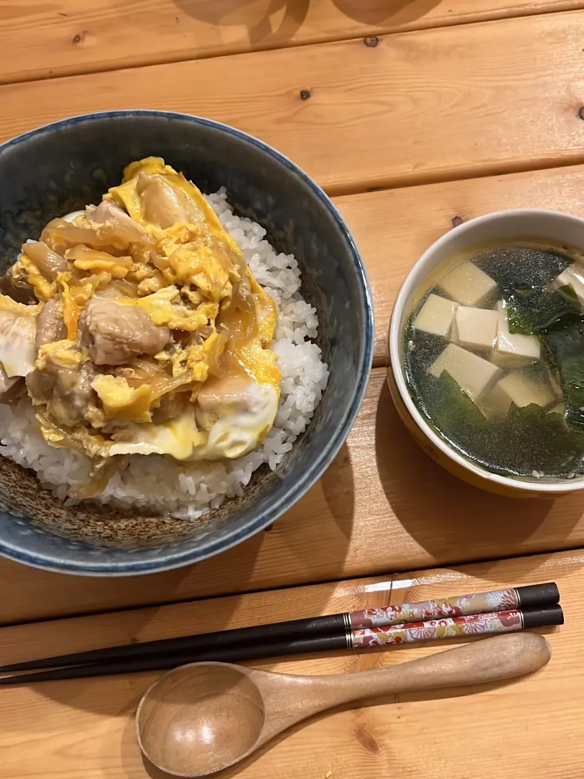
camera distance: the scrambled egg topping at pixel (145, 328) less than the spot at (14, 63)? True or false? True
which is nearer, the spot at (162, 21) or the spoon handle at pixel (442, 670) The spoon handle at pixel (442, 670)
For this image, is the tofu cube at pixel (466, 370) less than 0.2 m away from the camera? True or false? False
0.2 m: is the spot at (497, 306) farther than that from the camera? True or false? True
